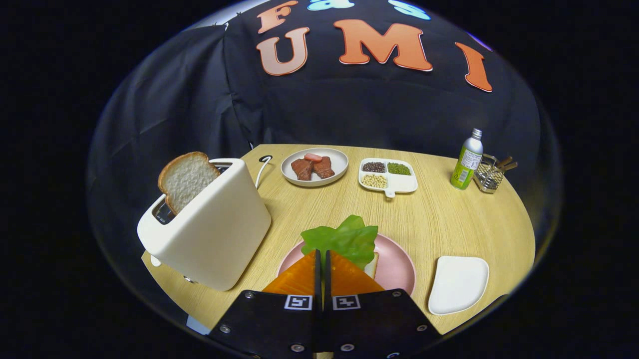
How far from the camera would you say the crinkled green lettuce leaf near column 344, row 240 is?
14.6 cm
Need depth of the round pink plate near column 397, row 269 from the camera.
20.4 cm
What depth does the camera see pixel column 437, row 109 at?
46.0 cm
